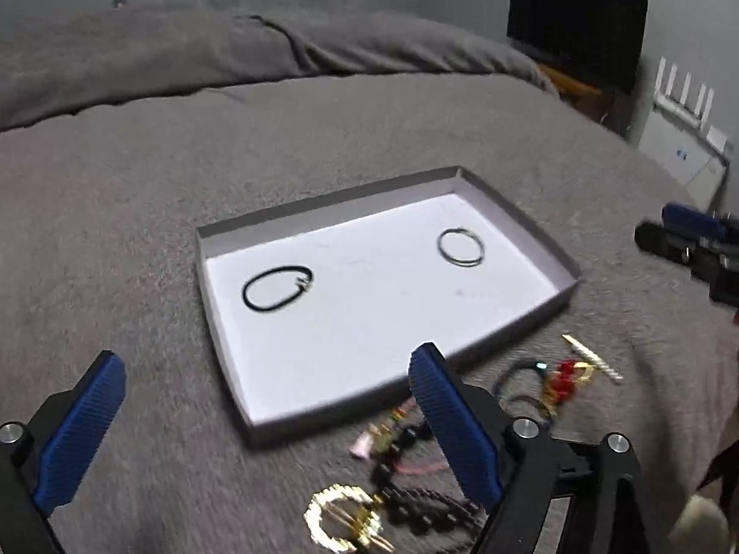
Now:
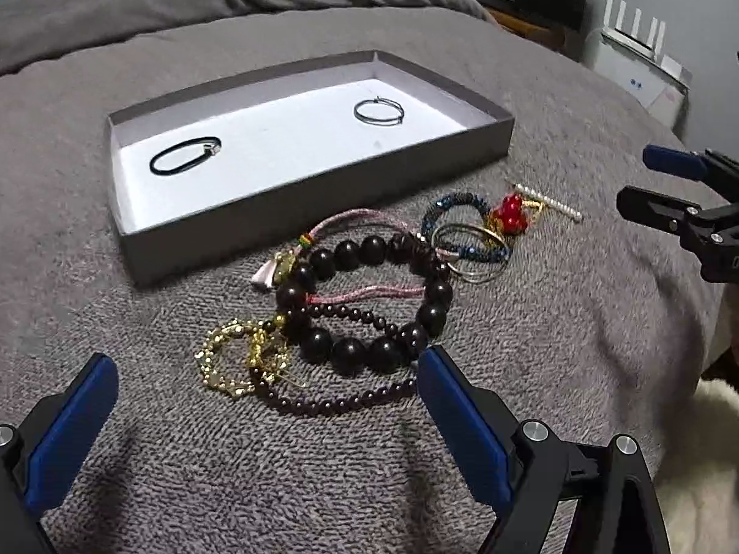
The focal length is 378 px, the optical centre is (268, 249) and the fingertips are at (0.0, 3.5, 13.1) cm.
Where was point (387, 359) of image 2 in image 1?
[451, 524]
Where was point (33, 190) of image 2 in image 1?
[115, 297]
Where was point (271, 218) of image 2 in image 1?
[370, 401]
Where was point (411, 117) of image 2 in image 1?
[490, 257]
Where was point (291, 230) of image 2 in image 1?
[384, 404]
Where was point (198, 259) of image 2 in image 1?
[306, 431]
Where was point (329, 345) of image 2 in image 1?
[411, 516]
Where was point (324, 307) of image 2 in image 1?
[411, 487]
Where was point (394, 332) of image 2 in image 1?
[460, 507]
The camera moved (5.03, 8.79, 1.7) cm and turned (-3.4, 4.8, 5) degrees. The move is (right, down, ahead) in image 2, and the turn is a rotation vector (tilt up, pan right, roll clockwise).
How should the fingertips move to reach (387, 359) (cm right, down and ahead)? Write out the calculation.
In image 1: (451, 524)
Lens distortion: too large to triangulate
Estimated depth ≈ 14.5 cm
Right of the camera ≈ 4.9 cm
Down from the camera ≈ 4.5 cm
From the fingertips = (right, down, depth) - fingertips = (4.9, 4.5, 14.5) - (0.0, 3.5, 13.1) = (4.9, 1.0, 1.4) cm
Between the fingers? maybe
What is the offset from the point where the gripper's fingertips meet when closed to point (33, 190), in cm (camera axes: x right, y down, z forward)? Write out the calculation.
In image 1: (115, 297)
Lens distortion: too large to triangulate
Estimated depth ≈ 27.7 cm
Right of the camera ≈ -20.2 cm
Down from the camera ≈ -5.1 cm
From the fingertips = (right, down, depth) - fingertips = (-20.2, -5.1, 27.7) - (0.0, 3.5, 13.1) = (-20.2, -8.6, 14.6) cm
Between the fingers? no
